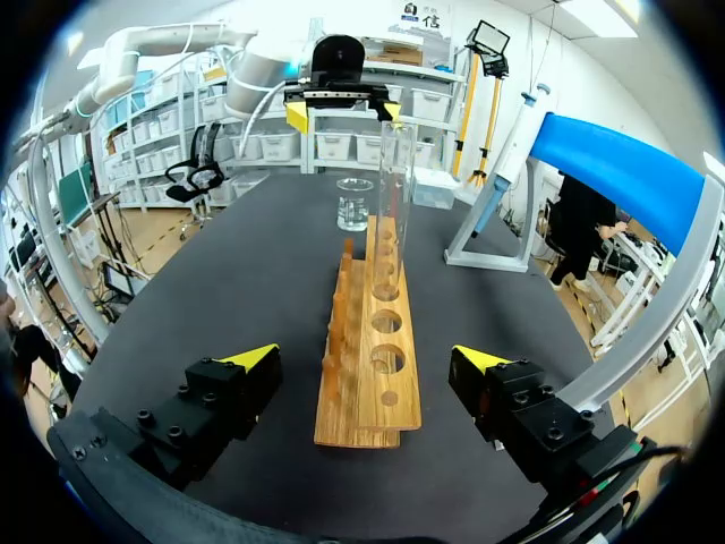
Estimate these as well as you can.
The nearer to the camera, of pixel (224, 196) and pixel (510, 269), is pixel (510, 269).
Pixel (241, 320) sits 0.25 m from the camera.
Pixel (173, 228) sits 1.83 m from the camera.
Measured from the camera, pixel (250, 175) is 2.03 m away.
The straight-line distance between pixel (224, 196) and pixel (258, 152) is 0.63 m.
